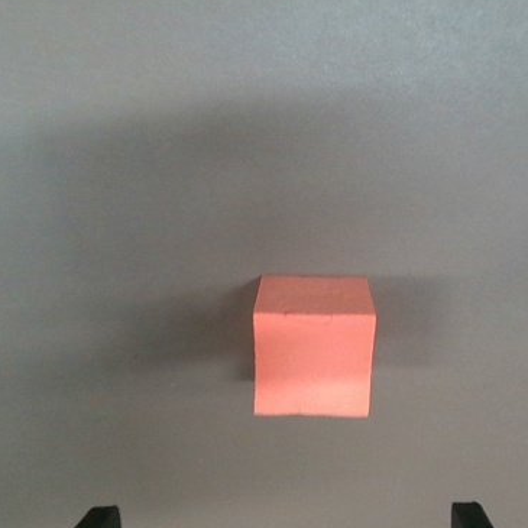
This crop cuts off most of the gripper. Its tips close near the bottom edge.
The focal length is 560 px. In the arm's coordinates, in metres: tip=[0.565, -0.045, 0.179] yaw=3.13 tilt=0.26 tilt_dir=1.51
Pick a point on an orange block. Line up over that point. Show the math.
Orange block: at (313, 321)
Spot straight below the gripper: (304, 329)
Error right in the picture ≈ 0.004 m
Error up in the picture ≈ 0.004 m
Picture right, in the arm's axes = (cos(yaw), sin(yaw)) = (cos(3.13), sin(3.13)) = (-1.000, 0.012)
Picture up, in the arm's axes = (-sin(yaw), cos(yaw)) = (-0.012, -1.000)
Move = error right × picture right + error up × picture up = 0.004 × (-1.000, 0.012) + 0.004 × (-0.012, -1.000) = (-0.004, -0.004) m
Goal = tip + move = (0.565, -0.045) + (-0.004, -0.004) = (0.561, -0.049) m
Length of the move = √((-0.004)² + (-0.004)²) = 0.006 m
Lined up already (within 0.02 m)? 0.006 < 0.02, so yes
